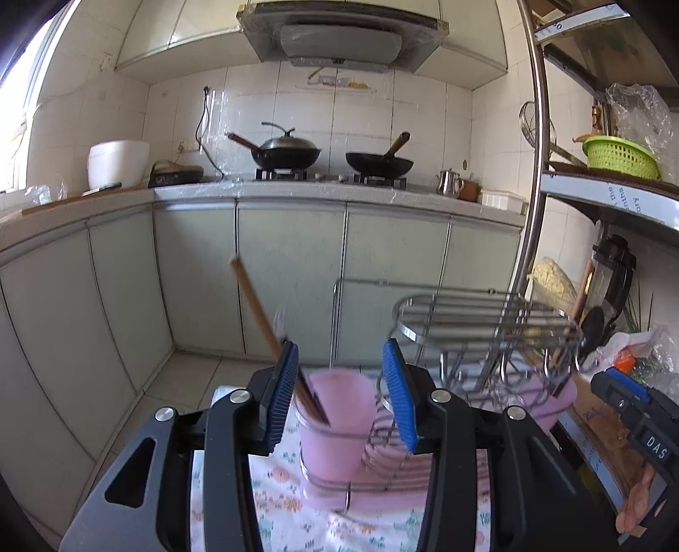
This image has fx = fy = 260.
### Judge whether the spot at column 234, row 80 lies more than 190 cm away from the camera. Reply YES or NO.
NO

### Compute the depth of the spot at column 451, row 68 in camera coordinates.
94.9 cm

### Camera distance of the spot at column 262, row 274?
94.2 cm

